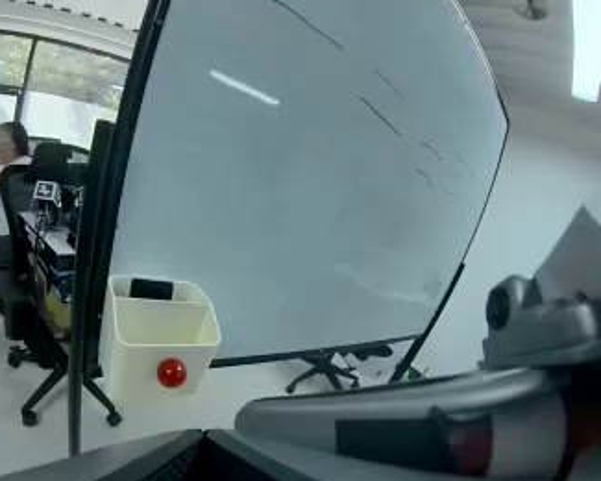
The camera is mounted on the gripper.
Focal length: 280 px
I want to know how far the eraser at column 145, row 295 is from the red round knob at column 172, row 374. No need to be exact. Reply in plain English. About 11 centimeters.
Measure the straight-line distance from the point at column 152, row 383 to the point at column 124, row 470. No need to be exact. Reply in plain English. Somewhere around 29 centimeters.
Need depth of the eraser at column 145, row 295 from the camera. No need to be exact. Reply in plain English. 32 centimeters, roughly.
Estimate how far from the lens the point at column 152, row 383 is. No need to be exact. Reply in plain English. Close to 28 centimeters.
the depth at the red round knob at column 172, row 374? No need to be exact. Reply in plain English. About 28 centimeters.
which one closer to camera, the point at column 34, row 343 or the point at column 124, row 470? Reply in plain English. The point at column 124, row 470 is closer.
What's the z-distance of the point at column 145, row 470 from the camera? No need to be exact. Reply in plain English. About 5 centimeters.
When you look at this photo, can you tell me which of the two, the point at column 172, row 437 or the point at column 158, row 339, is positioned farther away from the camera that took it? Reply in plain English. It would be the point at column 158, row 339.
